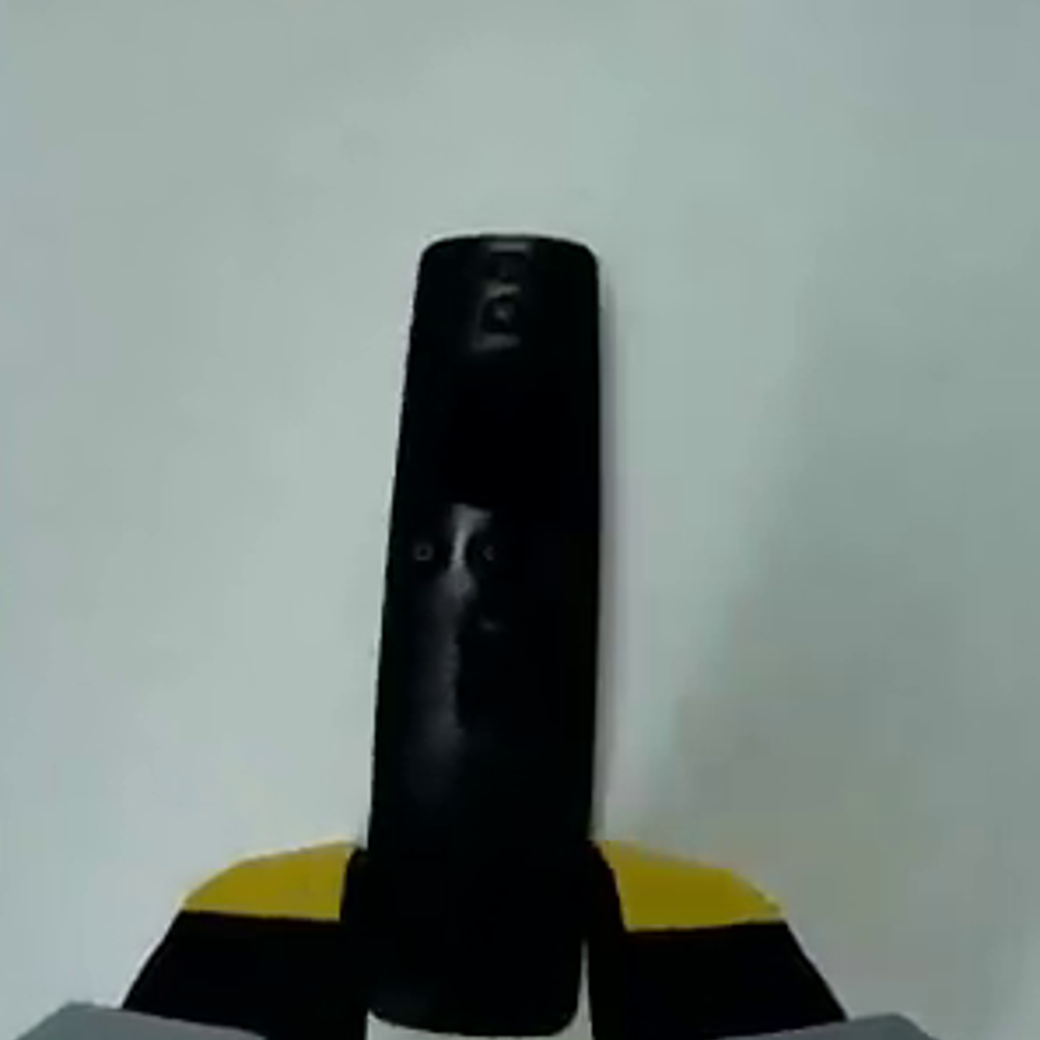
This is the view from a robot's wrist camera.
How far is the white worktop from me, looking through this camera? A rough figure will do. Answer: I'd say 17 centimeters.
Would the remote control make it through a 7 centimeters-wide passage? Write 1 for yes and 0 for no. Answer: 1
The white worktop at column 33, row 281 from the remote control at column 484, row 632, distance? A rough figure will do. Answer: Somewhere around 15 centimeters.
